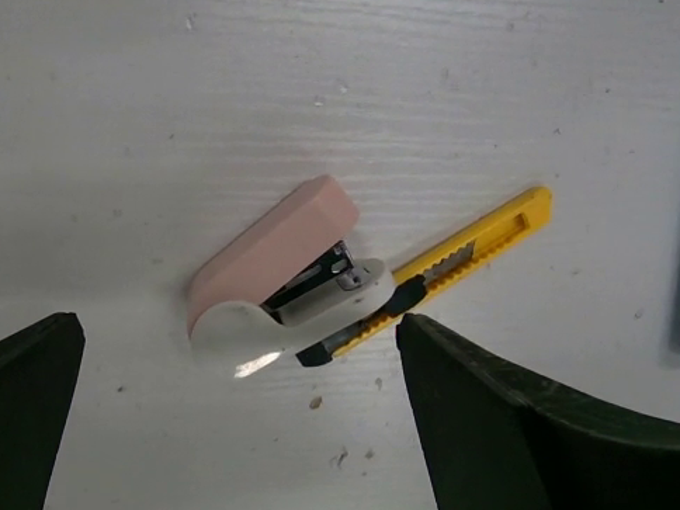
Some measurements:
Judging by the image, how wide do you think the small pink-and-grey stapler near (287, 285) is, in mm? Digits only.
53
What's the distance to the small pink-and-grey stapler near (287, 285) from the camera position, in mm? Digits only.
167
